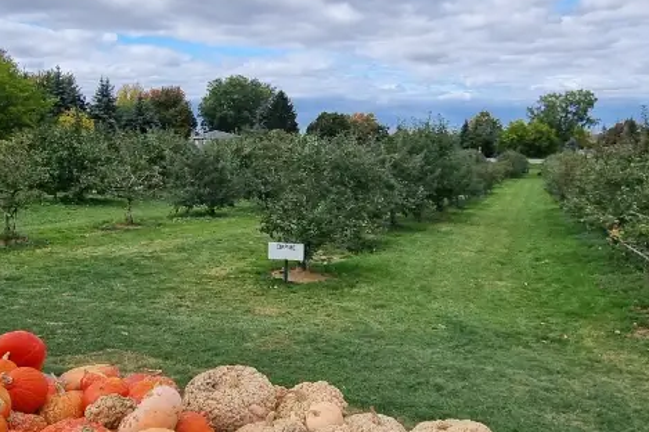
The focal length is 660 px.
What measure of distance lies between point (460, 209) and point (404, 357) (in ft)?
67.4

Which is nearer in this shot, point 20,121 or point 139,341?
point 139,341

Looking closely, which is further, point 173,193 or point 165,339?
point 173,193

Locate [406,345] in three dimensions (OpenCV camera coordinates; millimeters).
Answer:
(1034, 1641, 8361)

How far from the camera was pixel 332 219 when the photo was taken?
499 inches

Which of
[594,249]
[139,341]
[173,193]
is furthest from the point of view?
[173,193]

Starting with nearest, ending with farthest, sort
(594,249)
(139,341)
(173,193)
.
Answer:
(139,341) → (594,249) → (173,193)

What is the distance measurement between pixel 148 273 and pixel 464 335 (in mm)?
6158

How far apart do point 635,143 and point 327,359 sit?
85.9ft

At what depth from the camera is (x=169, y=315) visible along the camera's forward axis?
9343mm

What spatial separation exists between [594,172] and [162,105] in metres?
60.6

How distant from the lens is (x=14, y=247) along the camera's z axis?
1449 cm

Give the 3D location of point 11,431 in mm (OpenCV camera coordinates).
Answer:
(-1429, 985, 3027)

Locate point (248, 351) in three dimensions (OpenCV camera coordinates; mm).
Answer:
(-901, 1604, 7848)

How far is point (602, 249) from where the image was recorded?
1700cm

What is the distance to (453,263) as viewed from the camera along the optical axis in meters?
15.0

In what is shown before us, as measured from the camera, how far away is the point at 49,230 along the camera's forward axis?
17.4m

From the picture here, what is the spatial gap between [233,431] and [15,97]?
3866 centimetres

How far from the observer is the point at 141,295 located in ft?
34.4

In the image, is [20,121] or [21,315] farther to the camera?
[20,121]

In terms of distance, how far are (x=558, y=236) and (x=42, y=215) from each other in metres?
16.4

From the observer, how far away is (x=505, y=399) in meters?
6.57

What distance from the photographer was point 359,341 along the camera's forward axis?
8.48 m
